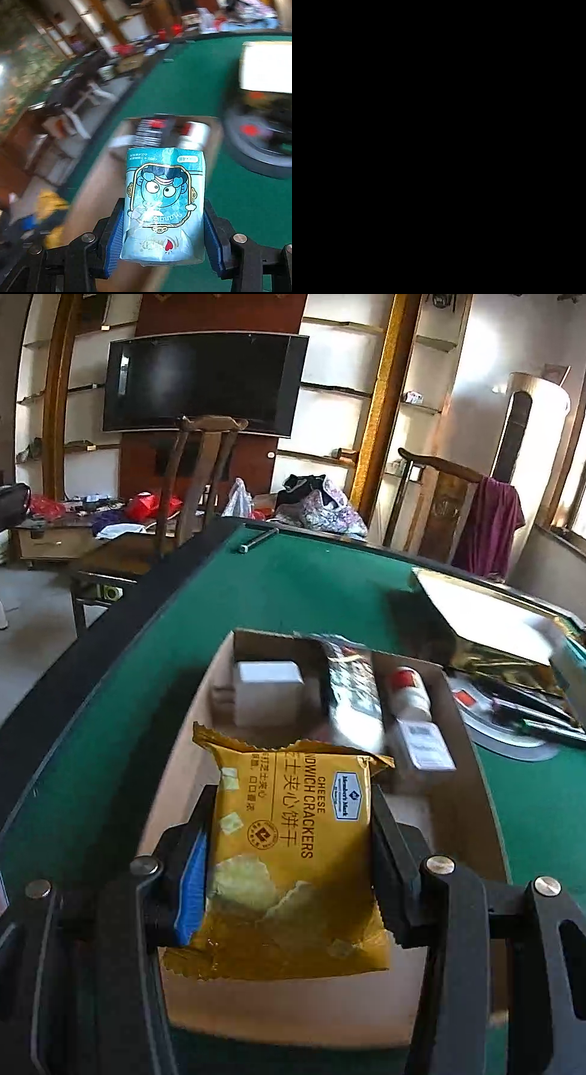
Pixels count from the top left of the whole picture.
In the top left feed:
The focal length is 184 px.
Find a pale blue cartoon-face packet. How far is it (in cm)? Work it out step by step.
Position in the image: (165, 206)
Edge pixels: (124, 206), (204, 207)
Size in pixels = √((204 − 124)² + (207 − 206)²) = 80 px
Real size ≈ 4.8 cm
Distance from the camera = focal length × real size / size in pixels = 184 × 4.8 / 80 = 11.0 cm
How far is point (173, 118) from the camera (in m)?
0.316
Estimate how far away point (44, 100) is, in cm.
143.8
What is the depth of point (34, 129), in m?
2.348
